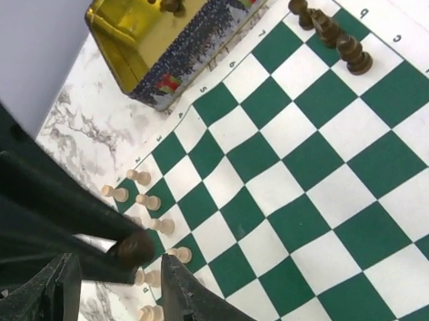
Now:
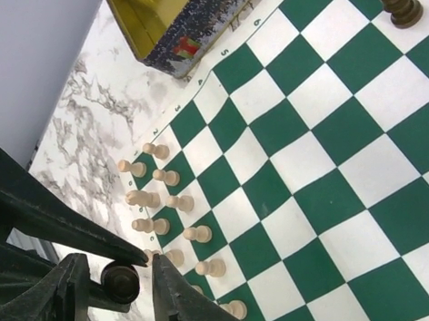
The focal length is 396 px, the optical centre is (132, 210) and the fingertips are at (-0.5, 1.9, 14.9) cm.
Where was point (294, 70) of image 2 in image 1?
[266, 107]
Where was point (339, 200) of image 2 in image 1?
[308, 222]
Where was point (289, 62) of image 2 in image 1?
[261, 99]
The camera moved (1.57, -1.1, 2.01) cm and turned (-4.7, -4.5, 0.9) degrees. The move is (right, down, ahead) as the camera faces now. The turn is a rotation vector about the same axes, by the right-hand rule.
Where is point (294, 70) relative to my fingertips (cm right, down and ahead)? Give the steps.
Same point in image 1: (266, 107)
Lens distortion: small, but the point shifts too little to triangulate reliably
Depth by eye ≈ 31.6 cm
Right of the camera ≈ 13.1 cm
Down from the camera ≈ -11.4 cm
From the fingertips = (right, down, depth) − fingertips = (13.1, -11.4, 31.6) − (-0.5, 1.9, 14.9) = (13.6, -13.3, 16.7) cm
Would the fingertips close on that exact spot? no
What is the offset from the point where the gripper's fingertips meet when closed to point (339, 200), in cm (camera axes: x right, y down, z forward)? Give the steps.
Same point in image 1: (308, 222)
Lens distortion: small
With the camera's turn undone = (308, 222) rotated by (4.7, 4.5, -0.9) degrees = (347, 186)
Parallax in y = 186 − 200 = -14 px
Pixels from centre = 186 − 210 = -24 px
Depth = (focal length × move down − pixels from centre × move ahead) / parallax = (396 × (-1.1) − (-24) × 2.01) / (-14) = (-435.6 − (-48.24)) / (-14) = -387.36 / (-14) = 27.7 cm
Right of the camera = (x − centre x) × depth / focal length = (339 − 132) × 27.7 / 396 = 14.5 cm
Down from the camera = (y − centre y) × depth / focal length = (200 − 210) × 27.7 / 396 = -0.7 cm
From the fingertips = (right, down, depth) − fingertips = (14.5, -0.7, 27.7) − (-0.5, 1.9, 14.9) = (15.0, -2.6, 12.8) cm
Would the fingertips close on that exact spot? no
